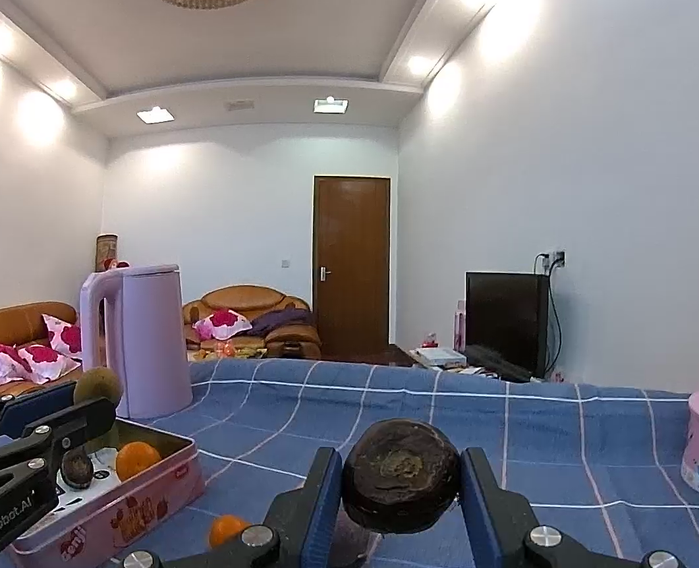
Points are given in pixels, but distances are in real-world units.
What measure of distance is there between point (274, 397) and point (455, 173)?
8.791ft

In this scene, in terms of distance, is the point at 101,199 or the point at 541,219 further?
the point at 101,199

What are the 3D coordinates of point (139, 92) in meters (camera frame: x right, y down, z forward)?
(-2.114, -1.989, 3.345)

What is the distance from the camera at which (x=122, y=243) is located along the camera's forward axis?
4170 mm

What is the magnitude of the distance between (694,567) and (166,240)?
15.627ft

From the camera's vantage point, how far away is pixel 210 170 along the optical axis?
4.351 m

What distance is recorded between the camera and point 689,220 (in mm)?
903

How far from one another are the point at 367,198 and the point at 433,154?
4.403 feet

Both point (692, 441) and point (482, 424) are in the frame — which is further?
point (482, 424)

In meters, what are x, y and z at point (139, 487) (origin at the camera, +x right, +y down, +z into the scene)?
(-0.166, 0.145, 0.249)

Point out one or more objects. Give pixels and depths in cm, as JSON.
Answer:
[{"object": "dark brown fruit", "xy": [400, 484], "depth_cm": 10.0}, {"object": "small dark fruit", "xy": [76, 470], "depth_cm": 29.3}, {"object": "blue checked cloth", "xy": [622, 493], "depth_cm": 26.2}, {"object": "pink tin box", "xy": [128, 512], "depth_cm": 23.3}]

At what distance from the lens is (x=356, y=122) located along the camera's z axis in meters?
4.516

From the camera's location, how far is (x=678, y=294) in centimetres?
94.8

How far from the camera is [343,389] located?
50.7cm

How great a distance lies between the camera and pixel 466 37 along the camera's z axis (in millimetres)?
2596

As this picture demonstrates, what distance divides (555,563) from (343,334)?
4.526m

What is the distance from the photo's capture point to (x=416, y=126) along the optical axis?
387.1cm

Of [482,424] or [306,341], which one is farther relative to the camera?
[306,341]
